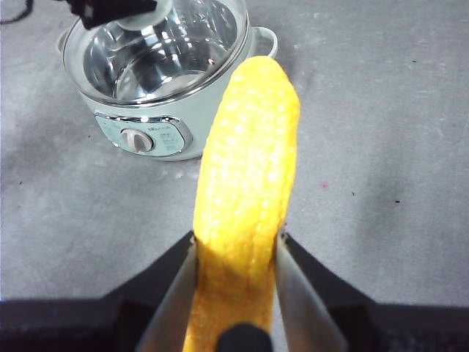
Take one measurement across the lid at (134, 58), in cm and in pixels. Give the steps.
Physical span ≈ 23.0 cm
Opposite edges: (68, 73), (245, 34)
Apparent span = √((245 - 68)² + (73 - 34)²) = 181 px
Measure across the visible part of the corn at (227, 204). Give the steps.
Physical span ≈ 3.3 cm
Opposite edges: (195, 199), (285, 213)
Apparent span = √((285 - 195)² + (213 - 199)²) = 91 px
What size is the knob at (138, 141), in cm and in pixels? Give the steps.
Physical span ≈ 4.0 cm
Opposite edges: (121, 136), (152, 146)
Apparent span = √((152 - 121)² + (146 - 136)²) = 33 px
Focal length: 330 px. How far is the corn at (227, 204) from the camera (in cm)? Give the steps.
Depth = focal length · physical span / apparent span = 330 · 3.3 / 91 = 12.0 cm
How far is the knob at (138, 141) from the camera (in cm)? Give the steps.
Depth = focal length · physical span / apparent span = 330 · 4.0 / 33 = 40.0 cm
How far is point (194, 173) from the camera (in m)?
0.473
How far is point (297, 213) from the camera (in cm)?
42.4
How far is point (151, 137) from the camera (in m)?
0.407
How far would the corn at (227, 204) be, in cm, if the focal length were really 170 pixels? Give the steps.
Depth = focal length · physical span / apparent span = 170 · 3.3 / 91 = 6.2 cm
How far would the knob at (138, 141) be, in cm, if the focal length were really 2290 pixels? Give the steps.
Depth = focal length · physical span / apparent span = 2290 · 4.0 / 33 = 277.6 cm
